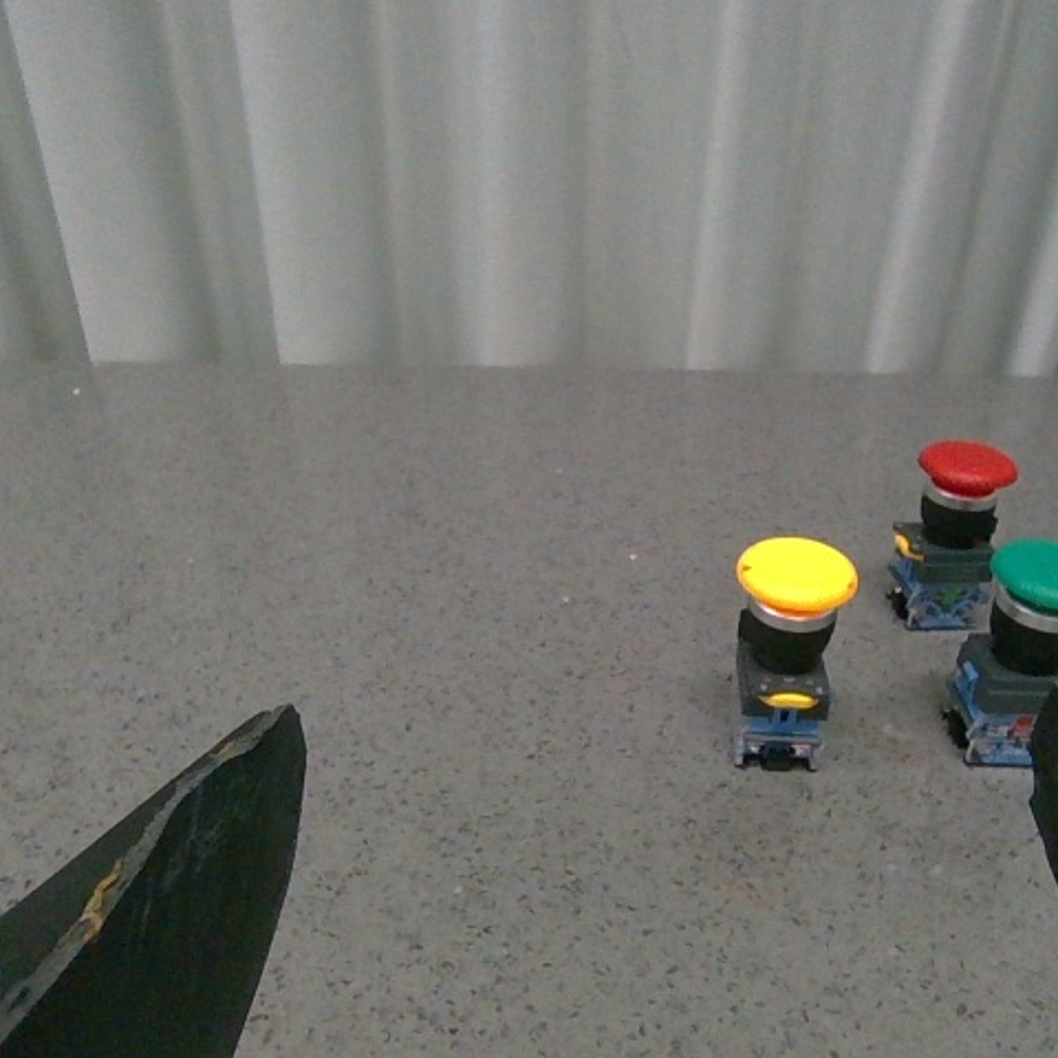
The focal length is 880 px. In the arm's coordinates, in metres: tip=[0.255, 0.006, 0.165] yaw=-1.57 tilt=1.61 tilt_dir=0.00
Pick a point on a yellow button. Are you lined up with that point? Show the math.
Yellow button: pixel (801, 578)
Spot straight below the gripper: below the picture
Error right in the picture ~ 0.065 m
Error up in the picture ~ 0.158 m
Picture right, in the arm's axes = (cos(yaw), sin(yaw)) = (cos(-1.57), sin(-1.57)) = (0.001, -1.000)
Picture up, in the arm's axes = (-sin(yaw), cos(yaw)) = (1.000, 0.001)
Move = error right * picture right + error up * picture up = 0.065 * (0.001, -1.000) + 0.158 * (1.000, 0.001) = (0.158, -0.065) m
New position = tip + move = (0.255, 0.006) + (0.158, -0.065) = (0.413, -0.059) m
Distance to move = sqrt(0.158**2 + (-0.065)**2) = 0.171 m
Lined up (within 0.02 m)? 0.171 >= 0.02, so no
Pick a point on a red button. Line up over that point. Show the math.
Red button: pixel (966, 468)
Spot straight below the gripper: below the picture
Error right in the picture ~ 0.151 m
Error up in the picture ~ 0.243 m
Picture right, in the arm's axes = (cos(yaw), sin(yaw)) = (cos(-1.57), sin(-1.57)) = (0.001, -1.000)
Picture up, in the arm's axes = (-sin(yaw), cos(yaw)) = (1.000, 0.001)
Move = error right * picture right + error up * picture up = 0.151 * (0.001, -1.000) + 0.243 * (1.000, 0.001) = (0.243, -0.151) m
New position = tip + move = (0.255, 0.006) + (0.243, -0.151) = (0.498, -0.145) m
Distance to move = sqrt(0.243**2 + (-0.151)**2) = 0.286 m
Lined up before the move (within 0.02 m)? 0.286 >= 0.02, so no
